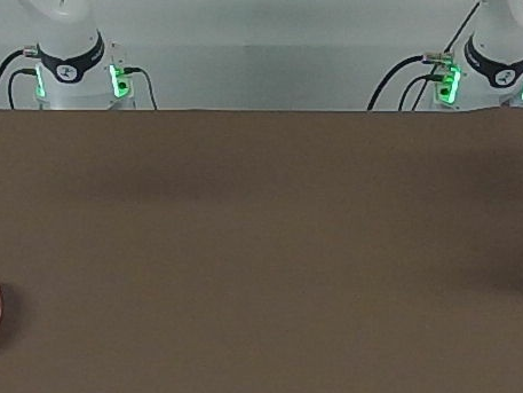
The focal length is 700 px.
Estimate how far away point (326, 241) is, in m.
1.078
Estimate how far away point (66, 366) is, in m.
0.949
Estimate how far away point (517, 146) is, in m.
1.192
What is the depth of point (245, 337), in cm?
97.8
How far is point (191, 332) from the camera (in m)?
0.982
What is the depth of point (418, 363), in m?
0.960
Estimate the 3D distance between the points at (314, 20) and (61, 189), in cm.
98.8
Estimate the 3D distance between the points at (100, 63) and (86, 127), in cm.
18.8
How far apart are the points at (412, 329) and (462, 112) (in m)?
0.585
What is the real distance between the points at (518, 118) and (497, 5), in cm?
19.6
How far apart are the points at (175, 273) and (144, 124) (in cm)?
31.8
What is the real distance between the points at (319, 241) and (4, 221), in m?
0.492
